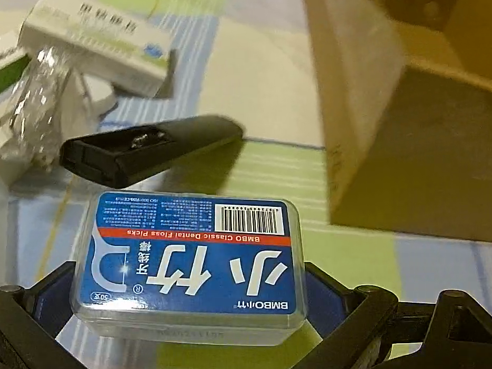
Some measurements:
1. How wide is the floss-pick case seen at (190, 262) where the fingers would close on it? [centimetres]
5.1 cm
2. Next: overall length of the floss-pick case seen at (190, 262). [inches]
2.9 in
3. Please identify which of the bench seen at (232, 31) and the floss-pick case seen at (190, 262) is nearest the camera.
The floss-pick case
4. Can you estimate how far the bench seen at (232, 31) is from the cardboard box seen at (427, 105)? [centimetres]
25.9 cm
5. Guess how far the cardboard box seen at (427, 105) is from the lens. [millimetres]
159 mm
